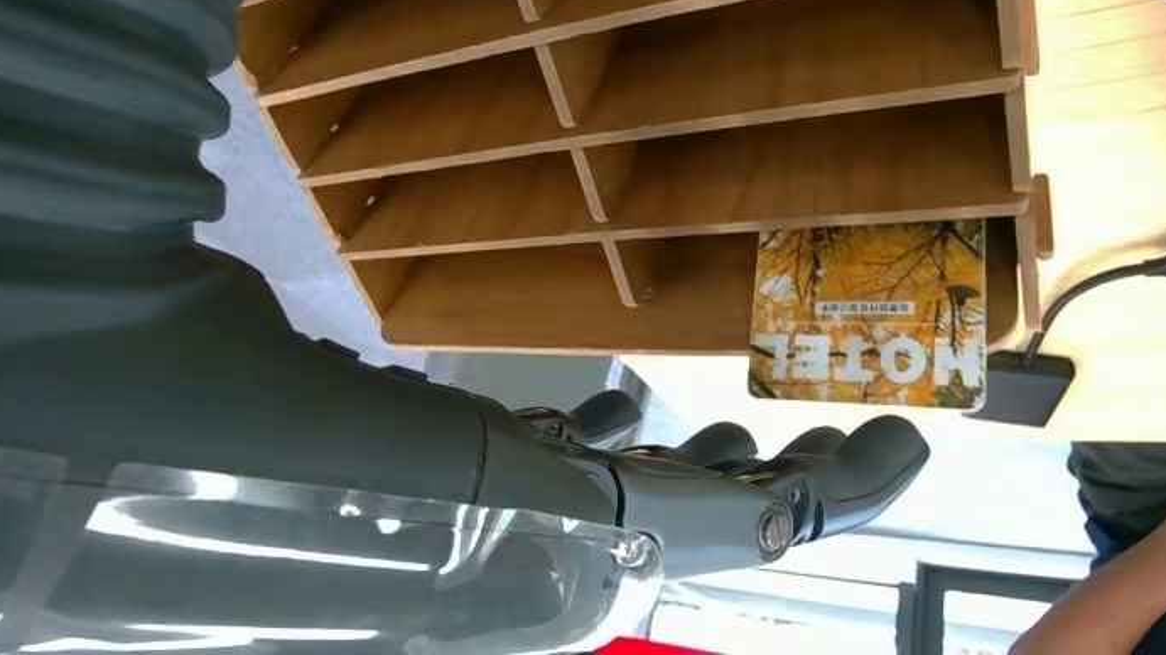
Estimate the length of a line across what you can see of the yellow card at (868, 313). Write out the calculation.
True span ≈ 5.3 cm
Opposite edges: (751, 313), (987, 313)
Span in the image = 987 - 751 = 236 px
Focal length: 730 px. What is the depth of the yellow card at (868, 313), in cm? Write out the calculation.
Distance from the camera = focal length · true span / span in the image = 730 · 5.3 / 236 = 16.4 cm
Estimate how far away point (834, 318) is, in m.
0.170
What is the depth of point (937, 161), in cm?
15.6
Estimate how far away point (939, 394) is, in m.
0.155
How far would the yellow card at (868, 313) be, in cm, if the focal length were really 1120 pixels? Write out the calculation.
Distance from the camera = focal length · true span / span in the image = 1120 · 5.3 / 236 = 25.2 cm
